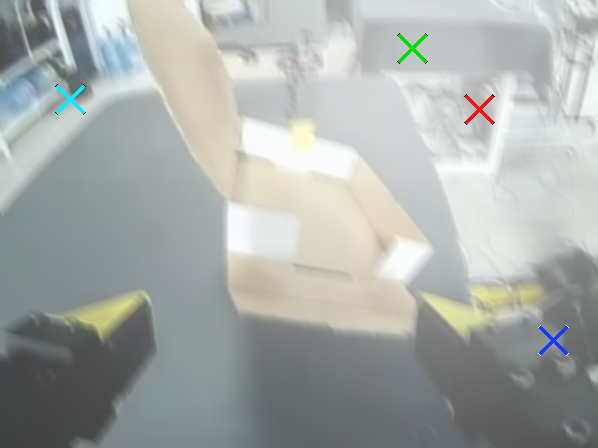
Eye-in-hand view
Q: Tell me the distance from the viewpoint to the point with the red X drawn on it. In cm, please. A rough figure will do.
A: 174 centimetres
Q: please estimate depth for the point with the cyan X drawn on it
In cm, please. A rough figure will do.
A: 304 centimetres
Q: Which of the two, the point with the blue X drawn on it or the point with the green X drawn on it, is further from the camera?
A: The point with the green X drawn on it
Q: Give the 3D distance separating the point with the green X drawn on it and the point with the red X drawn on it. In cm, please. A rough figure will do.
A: 83 centimetres
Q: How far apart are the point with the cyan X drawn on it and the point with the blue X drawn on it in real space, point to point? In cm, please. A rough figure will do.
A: 396 centimetres
